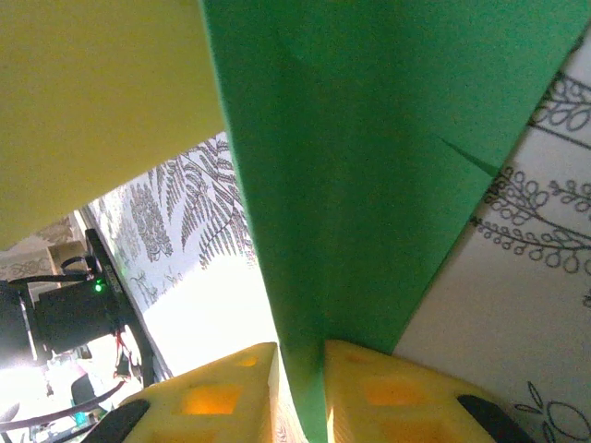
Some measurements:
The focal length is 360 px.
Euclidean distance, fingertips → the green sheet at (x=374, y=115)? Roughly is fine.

62 millimeters.

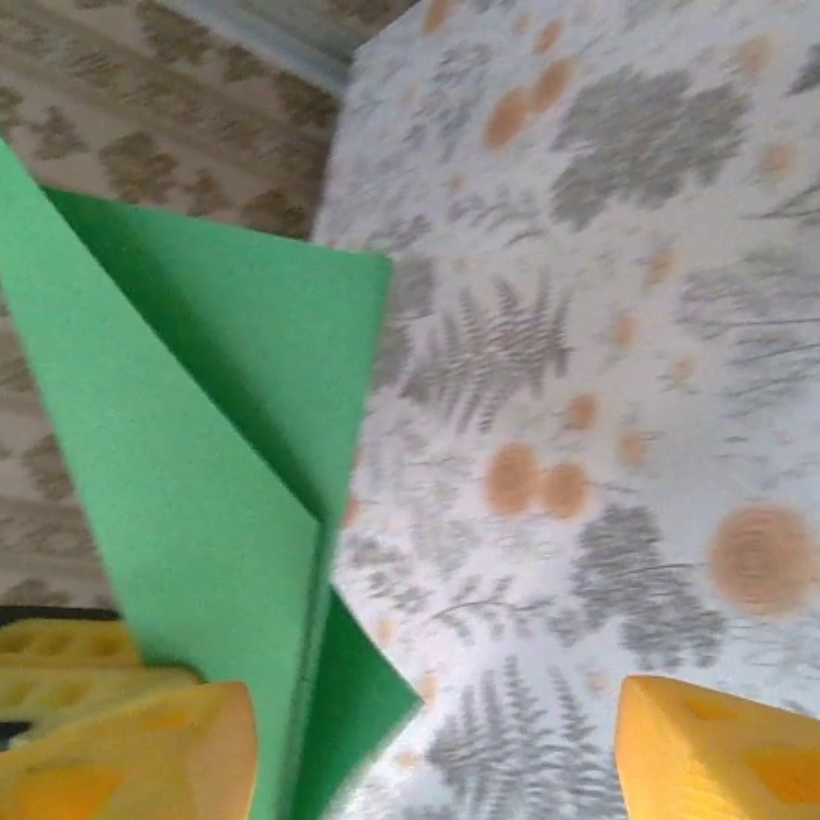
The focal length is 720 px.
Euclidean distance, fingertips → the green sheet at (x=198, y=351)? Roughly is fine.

91 millimeters.

